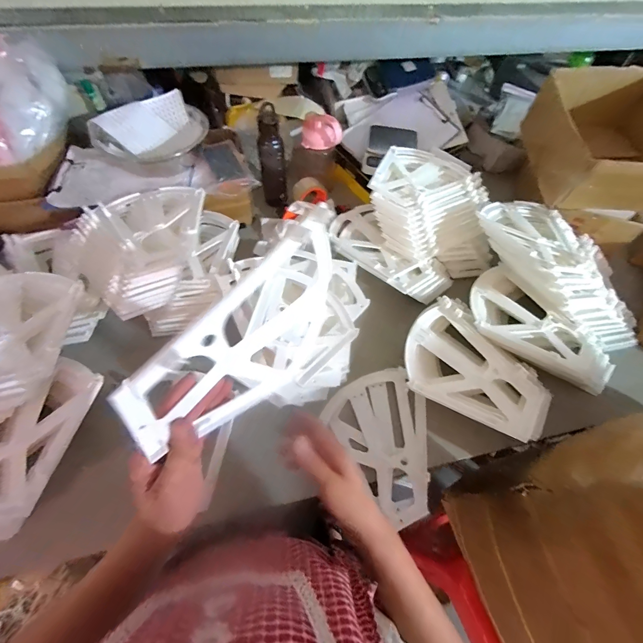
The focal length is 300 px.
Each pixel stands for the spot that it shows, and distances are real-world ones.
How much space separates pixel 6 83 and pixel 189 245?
1.843 feet

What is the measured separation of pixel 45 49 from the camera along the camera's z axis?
643 millimetres

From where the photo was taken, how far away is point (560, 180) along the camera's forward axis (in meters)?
0.607

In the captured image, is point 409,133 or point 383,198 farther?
point 409,133

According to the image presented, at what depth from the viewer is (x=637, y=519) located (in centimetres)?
34.2

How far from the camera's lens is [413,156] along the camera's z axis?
0.743m

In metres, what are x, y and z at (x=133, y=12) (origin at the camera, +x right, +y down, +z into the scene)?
(-0.407, -0.670, 0.644)

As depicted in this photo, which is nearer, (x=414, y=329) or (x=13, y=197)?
(x=414, y=329)

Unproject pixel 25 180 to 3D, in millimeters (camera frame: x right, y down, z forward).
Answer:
(-695, -330, 698)

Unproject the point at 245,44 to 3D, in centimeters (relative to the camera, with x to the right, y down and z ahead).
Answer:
(-20.1, -73.4, 78.8)

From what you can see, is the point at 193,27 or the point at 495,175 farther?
the point at 495,175

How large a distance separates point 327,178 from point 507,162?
0.619m

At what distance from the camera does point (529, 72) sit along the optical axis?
4.066 feet

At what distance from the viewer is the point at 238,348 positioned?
303 millimetres

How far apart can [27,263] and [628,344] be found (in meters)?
1.367

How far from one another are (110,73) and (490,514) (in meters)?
1.329

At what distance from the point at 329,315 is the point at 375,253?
0.733 ft

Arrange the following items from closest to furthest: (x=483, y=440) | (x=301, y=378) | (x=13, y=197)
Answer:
(x=301, y=378), (x=483, y=440), (x=13, y=197)

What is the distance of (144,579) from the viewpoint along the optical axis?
0.934 feet

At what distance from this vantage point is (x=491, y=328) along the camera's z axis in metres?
0.584

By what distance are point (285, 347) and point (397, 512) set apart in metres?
0.332

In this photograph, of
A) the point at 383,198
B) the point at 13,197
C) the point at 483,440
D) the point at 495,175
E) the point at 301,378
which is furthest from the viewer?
the point at 495,175

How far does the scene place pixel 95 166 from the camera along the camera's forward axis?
0.700 meters
